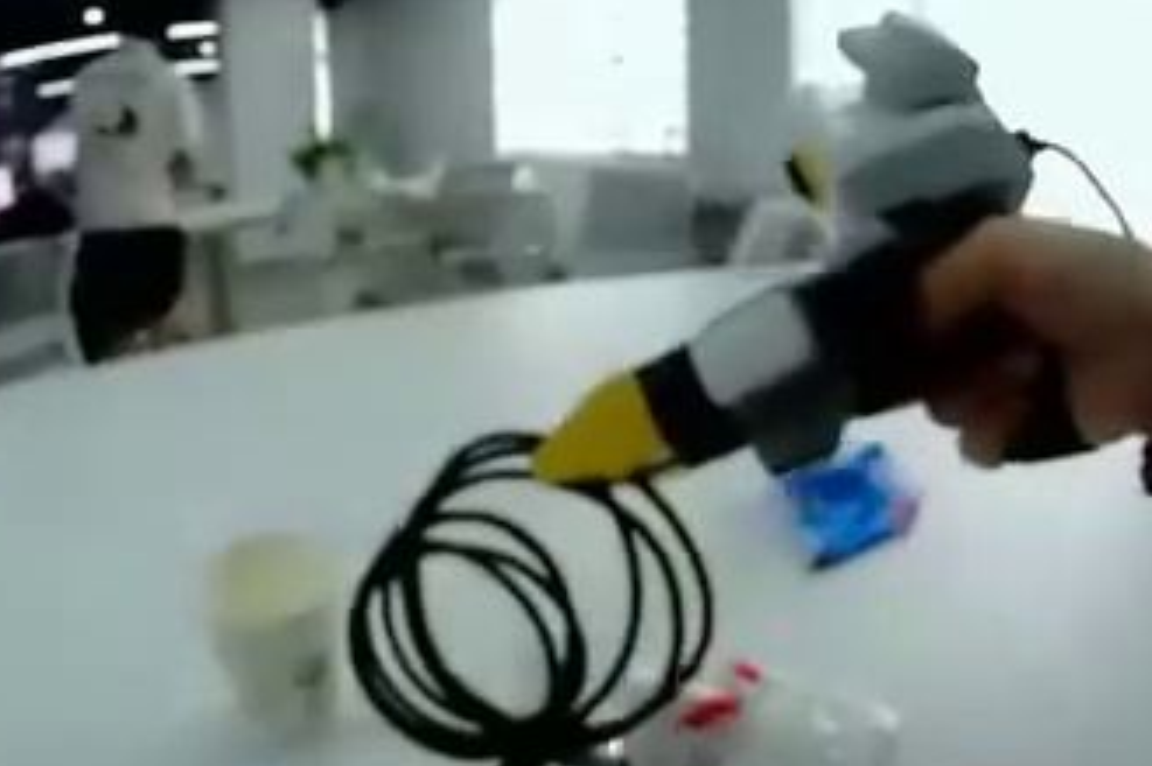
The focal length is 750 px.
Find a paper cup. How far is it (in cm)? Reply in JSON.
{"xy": [271, 585], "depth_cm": 32.0}
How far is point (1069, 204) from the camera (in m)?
1.621
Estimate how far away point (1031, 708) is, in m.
0.300
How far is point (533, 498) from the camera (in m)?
0.534
